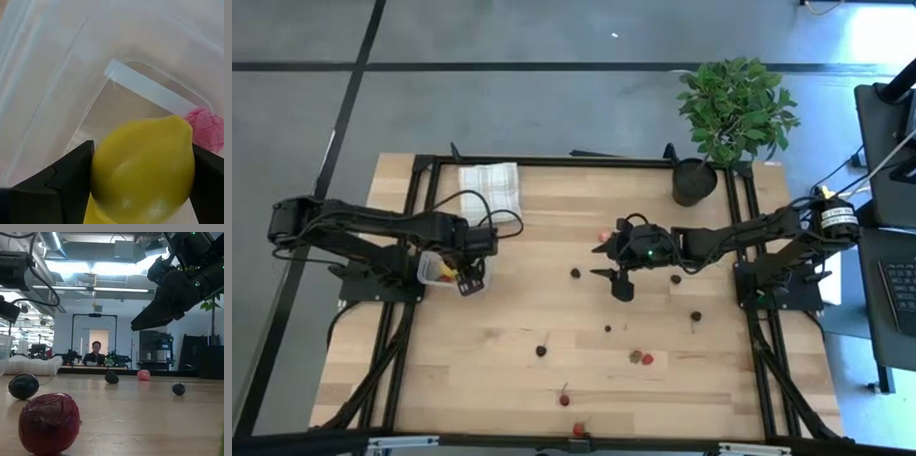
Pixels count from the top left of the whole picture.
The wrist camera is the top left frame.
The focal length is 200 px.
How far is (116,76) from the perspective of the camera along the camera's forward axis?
0.407ft

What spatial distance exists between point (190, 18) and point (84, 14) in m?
0.061

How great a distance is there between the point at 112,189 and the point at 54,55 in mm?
86

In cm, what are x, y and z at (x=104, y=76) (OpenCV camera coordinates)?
(-0.5, -2.2, 12.4)

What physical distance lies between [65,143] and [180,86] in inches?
3.32

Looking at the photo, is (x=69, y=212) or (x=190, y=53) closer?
(x=69, y=212)

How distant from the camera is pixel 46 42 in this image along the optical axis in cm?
12.0

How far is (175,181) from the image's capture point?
0.074 metres

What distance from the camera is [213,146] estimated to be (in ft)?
0.345

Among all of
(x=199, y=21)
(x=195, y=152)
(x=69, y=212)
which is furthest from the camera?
(x=199, y=21)

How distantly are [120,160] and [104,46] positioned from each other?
0.073 metres

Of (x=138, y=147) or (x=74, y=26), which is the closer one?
(x=138, y=147)

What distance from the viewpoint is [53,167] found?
0.236ft

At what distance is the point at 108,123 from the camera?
0.435 feet

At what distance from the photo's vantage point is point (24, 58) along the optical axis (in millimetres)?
123

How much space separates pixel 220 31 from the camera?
11.6 cm

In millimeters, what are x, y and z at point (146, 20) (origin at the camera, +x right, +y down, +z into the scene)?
(20, -52, 115)
